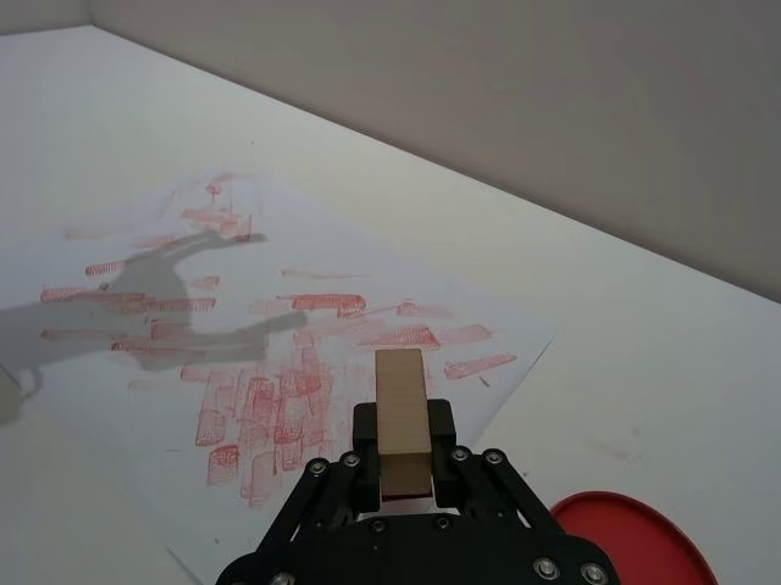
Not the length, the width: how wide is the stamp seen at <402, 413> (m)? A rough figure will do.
My estimate is 0.02 m.

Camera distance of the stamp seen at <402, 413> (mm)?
That's 158 mm.

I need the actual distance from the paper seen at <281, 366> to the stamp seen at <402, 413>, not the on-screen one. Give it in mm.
My estimate is 107 mm.

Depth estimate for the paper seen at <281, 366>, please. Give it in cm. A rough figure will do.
It's roughly 25 cm from the lens.

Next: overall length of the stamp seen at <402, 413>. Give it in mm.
50 mm.

